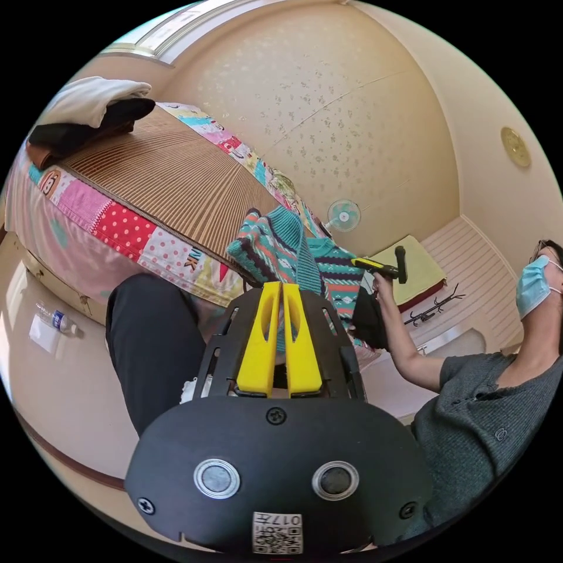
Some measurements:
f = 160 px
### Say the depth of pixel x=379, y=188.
Close to 193.4 centimetres.

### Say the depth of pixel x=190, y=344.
Close to 27.6 centimetres.

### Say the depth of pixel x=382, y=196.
Close to 202.8 centimetres.

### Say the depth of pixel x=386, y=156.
Close to 156.3 centimetres.

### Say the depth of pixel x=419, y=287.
Close to 220.6 centimetres.

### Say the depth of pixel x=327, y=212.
Close to 205.2 centimetres.

